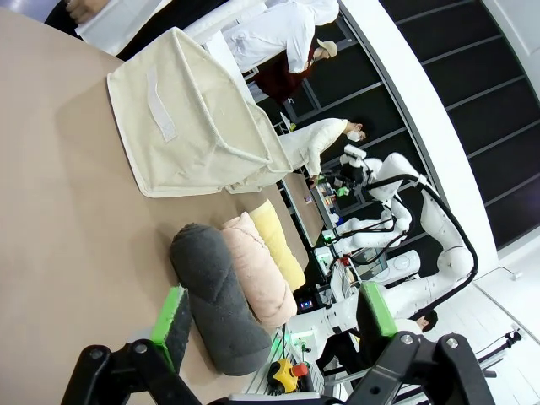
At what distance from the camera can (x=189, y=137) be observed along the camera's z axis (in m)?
0.374

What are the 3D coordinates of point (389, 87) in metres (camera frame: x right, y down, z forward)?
(1.643, -1.655, 3.779)

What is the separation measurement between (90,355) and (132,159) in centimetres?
35.6

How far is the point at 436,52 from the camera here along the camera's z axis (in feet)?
11.231

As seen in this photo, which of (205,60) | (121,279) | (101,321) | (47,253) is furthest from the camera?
(205,60)

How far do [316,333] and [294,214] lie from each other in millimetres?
1194

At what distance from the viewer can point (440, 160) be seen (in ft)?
12.254

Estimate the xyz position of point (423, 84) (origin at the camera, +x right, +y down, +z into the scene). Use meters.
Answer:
(2.099, -1.674, 3.584)

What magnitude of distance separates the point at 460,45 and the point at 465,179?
1.936 meters

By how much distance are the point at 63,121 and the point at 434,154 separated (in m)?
4.300

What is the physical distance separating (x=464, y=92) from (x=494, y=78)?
1.960 ft

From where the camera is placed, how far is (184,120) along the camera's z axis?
1.221ft

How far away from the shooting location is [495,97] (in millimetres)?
3332

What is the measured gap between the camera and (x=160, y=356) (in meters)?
0.087

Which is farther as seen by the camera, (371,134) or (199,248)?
(371,134)

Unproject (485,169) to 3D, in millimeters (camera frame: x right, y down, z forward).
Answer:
(3075, -549, 3594)

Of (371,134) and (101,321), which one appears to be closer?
(101,321)

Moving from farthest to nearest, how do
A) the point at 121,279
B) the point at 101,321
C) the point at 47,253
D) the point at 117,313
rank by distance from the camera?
the point at 121,279, the point at 117,313, the point at 101,321, the point at 47,253

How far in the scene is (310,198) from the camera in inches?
111.81

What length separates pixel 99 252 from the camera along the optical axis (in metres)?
0.279

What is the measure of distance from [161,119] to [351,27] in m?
4.368

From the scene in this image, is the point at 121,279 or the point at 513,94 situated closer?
the point at 121,279

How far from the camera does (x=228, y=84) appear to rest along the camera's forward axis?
0.631m
